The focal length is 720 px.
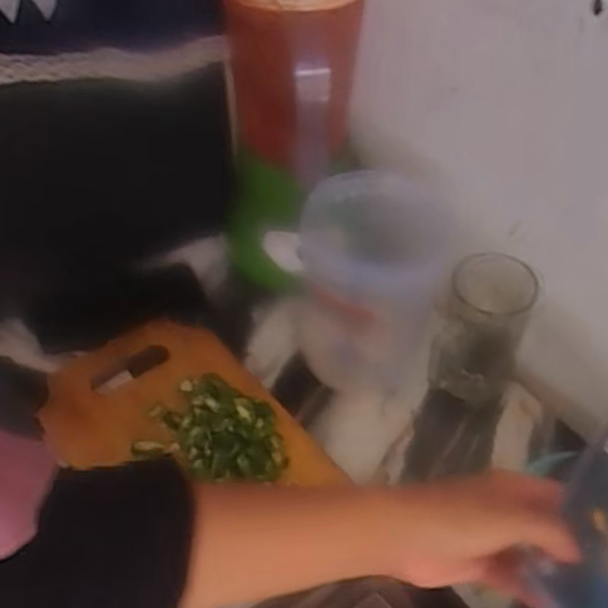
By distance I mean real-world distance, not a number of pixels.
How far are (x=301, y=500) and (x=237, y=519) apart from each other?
0.129 feet

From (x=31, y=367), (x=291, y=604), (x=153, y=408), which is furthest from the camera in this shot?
(x=31, y=367)

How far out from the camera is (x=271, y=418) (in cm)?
63.0

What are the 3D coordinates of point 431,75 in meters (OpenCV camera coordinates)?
(0.117, -0.203, 0.667)

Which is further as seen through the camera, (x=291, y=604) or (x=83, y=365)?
(x=83, y=365)

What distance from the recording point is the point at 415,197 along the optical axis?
0.650 m

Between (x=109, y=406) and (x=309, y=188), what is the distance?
0.853 ft

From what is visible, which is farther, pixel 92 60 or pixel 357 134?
pixel 357 134

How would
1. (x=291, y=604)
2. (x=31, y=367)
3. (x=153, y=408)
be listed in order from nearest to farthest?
(x=291, y=604) → (x=153, y=408) → (x=31, y=367)

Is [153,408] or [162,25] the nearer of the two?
[153,408]

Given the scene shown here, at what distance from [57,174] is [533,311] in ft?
1.609

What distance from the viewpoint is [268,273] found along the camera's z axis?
29.47 inches

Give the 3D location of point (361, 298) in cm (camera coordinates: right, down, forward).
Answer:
(4.8, -0.2, 59.3)

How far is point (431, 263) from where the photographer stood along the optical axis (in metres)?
0.567

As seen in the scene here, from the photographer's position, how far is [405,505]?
15.59 inches

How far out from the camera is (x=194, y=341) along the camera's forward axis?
693 mm

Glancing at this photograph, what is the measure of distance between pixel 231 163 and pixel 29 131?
7.64 inches

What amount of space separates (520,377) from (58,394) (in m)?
0.420

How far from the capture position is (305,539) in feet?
1.258

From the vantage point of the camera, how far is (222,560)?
36.8cm

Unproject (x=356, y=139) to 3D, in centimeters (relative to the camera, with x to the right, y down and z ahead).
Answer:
(5.5, -16.2, 74.4)

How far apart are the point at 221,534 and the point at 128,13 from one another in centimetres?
51.7

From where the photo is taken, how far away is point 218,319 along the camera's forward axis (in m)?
0.758
